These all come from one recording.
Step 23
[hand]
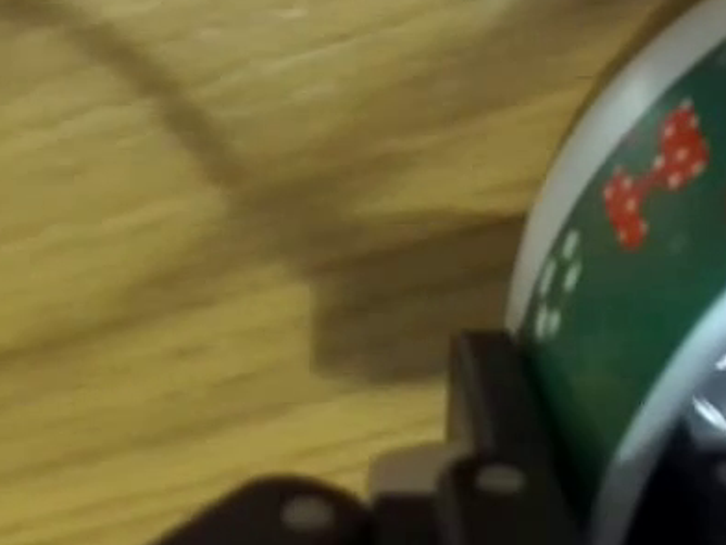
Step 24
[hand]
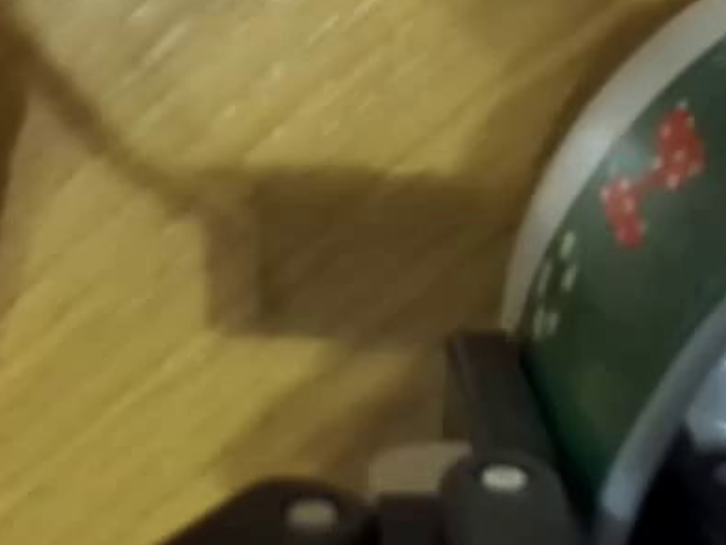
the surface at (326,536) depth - 12 centimetres
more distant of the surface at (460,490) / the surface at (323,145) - The surface at (323,145)
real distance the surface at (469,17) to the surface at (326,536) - 10 centimetres
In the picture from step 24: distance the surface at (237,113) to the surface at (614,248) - 8 centimetres
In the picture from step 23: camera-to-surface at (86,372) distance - 23 centimetres
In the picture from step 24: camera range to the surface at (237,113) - 20 centimetres
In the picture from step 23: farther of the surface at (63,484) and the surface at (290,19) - The surface at (63,484)
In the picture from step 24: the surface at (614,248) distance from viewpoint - 14 centimetres
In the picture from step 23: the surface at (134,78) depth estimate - 21 centimetres
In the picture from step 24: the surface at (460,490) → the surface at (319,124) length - 9 centimetres
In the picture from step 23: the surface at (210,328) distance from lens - 23 centimetres
